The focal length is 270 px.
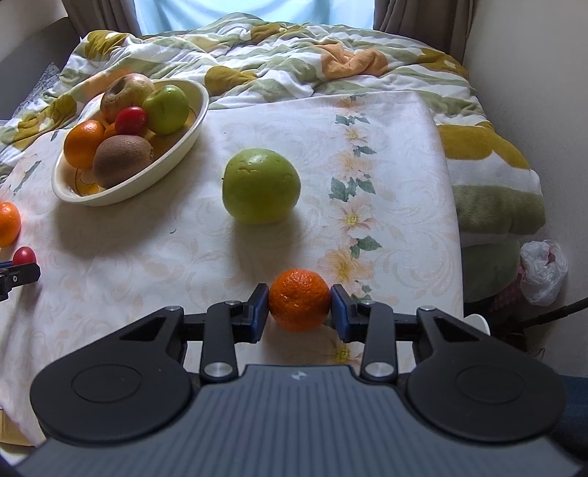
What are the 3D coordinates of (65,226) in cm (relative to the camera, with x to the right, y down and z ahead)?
(-24.1, 0.1, 21.0)

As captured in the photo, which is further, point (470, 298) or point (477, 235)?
point (470, 298)

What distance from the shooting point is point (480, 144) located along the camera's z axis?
37.3 centimetres

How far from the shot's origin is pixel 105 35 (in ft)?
2.40

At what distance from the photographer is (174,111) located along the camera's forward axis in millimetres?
234

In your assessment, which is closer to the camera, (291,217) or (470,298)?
(291,217)

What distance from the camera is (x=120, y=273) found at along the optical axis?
0.599 ft

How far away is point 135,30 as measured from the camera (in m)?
1.02

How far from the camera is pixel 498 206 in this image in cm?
34.3

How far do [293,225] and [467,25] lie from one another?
126.1 centimetres

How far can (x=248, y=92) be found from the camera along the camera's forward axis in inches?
20.21

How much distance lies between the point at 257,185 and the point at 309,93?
1.780 feet

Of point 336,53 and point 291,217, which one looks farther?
point 336,53

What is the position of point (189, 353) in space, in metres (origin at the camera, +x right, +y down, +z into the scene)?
(-0.069, 0.081, 0.151)

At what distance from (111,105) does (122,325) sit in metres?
0.23

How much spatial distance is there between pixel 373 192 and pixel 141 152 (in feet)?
0.66

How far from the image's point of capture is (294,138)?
255 millimetres
